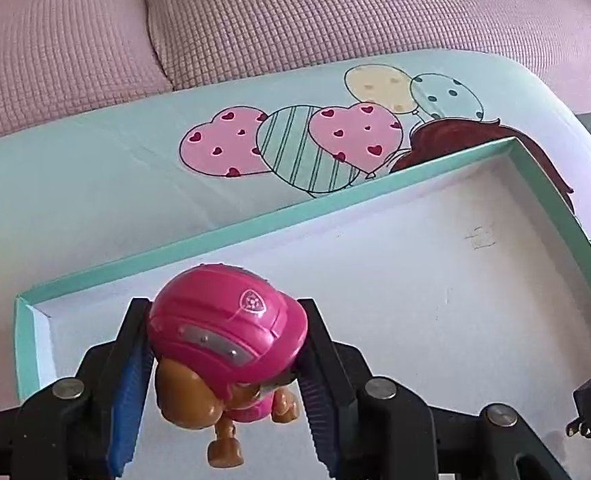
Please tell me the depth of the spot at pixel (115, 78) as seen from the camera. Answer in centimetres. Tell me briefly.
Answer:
32.3 cm or so.
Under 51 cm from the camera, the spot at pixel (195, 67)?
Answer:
yes
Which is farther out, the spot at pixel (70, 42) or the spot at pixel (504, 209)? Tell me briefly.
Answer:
The spot at pixel (70, 42) is deeper.
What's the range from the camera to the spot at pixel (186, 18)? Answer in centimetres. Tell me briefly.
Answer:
Roughly 36.8 cm from the viewpoint.
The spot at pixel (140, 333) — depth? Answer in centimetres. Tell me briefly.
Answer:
9.5 cm from the camera.
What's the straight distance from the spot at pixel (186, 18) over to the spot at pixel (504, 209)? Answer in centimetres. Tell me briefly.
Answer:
About 33.8 cm.
